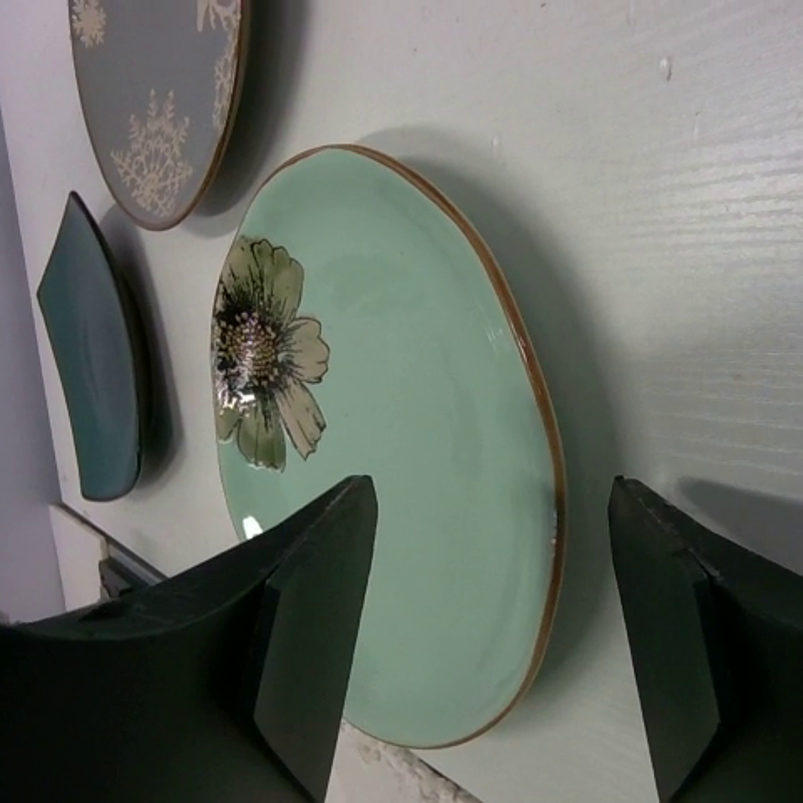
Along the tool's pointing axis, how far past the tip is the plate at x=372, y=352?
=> Estimated 8.0 cm.
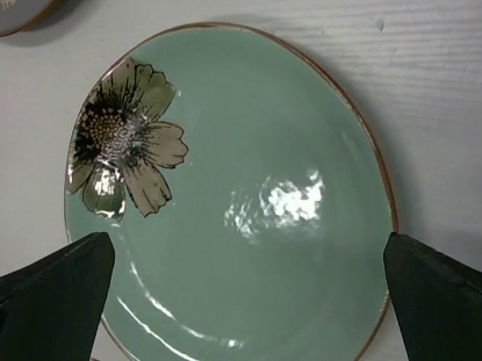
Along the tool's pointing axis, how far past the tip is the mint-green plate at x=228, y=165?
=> Estimated 8.2 cm.
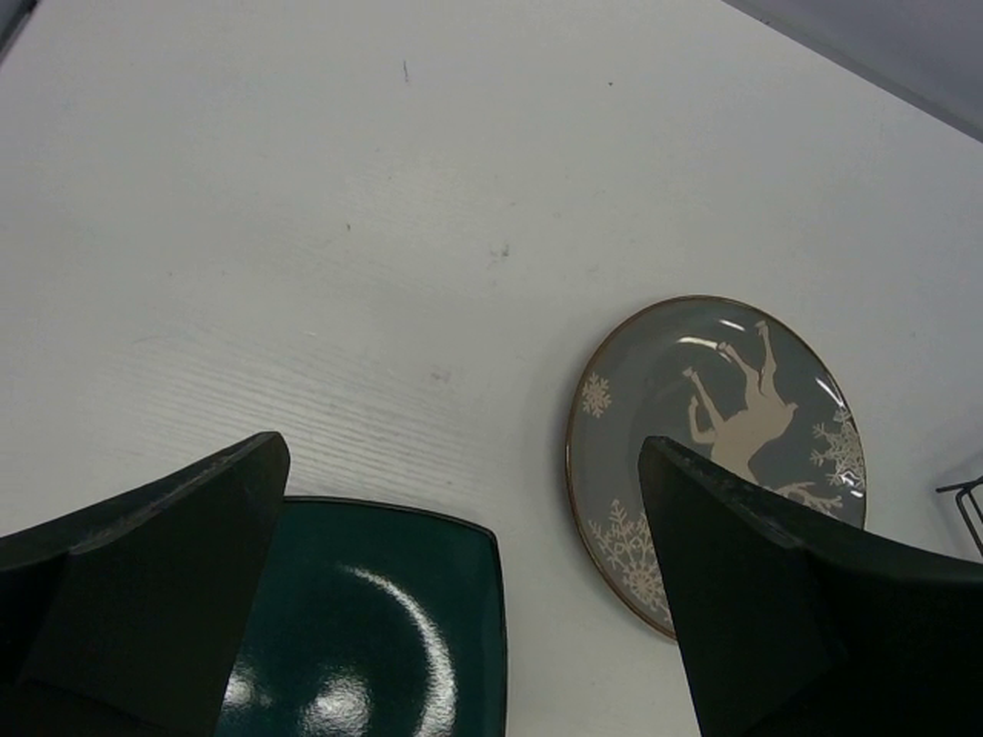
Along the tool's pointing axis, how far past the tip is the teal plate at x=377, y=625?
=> Estimated 0.8 cm.
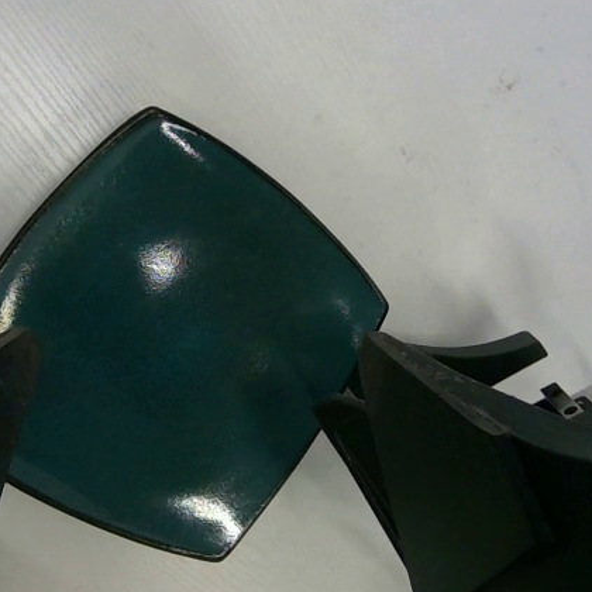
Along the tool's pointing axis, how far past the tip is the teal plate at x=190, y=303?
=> Estimated 7.5 cm.
